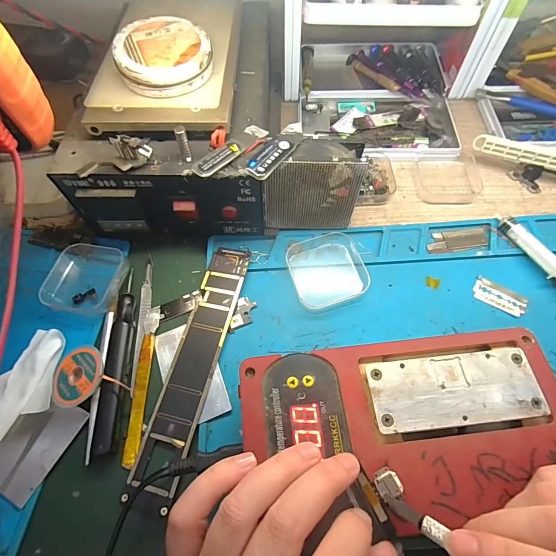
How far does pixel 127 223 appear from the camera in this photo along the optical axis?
29.3cm

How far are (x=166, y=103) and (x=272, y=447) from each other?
0.256m

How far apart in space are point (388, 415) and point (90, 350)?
0.724ft

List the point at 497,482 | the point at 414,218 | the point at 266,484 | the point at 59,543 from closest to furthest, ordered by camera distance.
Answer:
the point at 266,484, the point at 497,482, the point at 59,543, the point at 414,218

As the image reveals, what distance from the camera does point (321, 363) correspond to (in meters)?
0.213

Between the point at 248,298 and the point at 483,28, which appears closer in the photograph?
the point at 248,298

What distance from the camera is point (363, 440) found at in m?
0.191

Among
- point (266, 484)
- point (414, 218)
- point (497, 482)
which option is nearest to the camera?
point (266, 484)

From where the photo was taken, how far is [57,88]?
402mm

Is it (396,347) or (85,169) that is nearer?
(396,347)

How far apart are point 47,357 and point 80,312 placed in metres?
0.043

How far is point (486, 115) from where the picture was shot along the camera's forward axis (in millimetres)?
398

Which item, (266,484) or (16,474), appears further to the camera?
(16,474)

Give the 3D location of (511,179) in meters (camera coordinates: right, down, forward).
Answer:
(0.250, -0.105, 0.362)

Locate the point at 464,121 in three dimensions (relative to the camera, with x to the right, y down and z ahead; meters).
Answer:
(0.223, -0.187, 0.404)

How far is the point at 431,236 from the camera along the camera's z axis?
324mm

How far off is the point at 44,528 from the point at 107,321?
144 mm

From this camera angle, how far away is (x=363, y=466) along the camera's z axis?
18.4 cm

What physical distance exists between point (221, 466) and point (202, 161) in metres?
0.202

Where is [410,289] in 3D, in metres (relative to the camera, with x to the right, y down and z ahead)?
(0.117, 0.011, 0.298)

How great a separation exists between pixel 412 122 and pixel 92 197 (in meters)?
0.355

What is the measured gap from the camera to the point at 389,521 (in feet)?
0.562

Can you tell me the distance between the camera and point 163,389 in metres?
0.259
